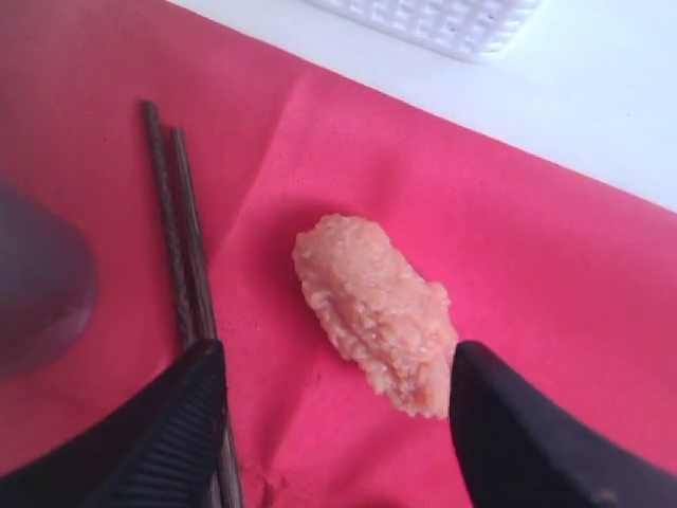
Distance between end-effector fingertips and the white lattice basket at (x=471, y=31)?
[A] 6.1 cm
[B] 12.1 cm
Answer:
B
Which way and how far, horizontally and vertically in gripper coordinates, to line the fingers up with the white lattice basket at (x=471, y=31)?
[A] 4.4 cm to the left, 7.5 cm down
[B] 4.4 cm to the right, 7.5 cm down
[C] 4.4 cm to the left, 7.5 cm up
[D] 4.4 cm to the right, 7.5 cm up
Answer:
D
